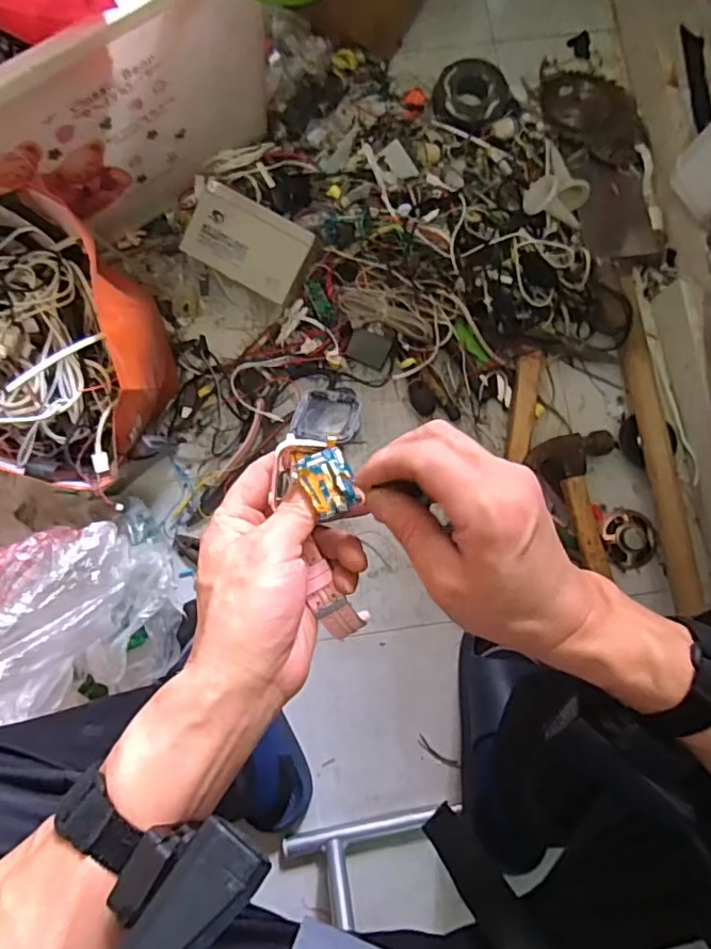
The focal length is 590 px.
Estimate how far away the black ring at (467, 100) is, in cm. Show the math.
Edges: (430, 97), (512, 97)
Real span ≈ 11.1 cm
Span in pixels = 512 − 430 = 82 px
Distance from the camera = focal length × real span / span in pixels = 590 × 11.1 / 82 = 79.9 cm
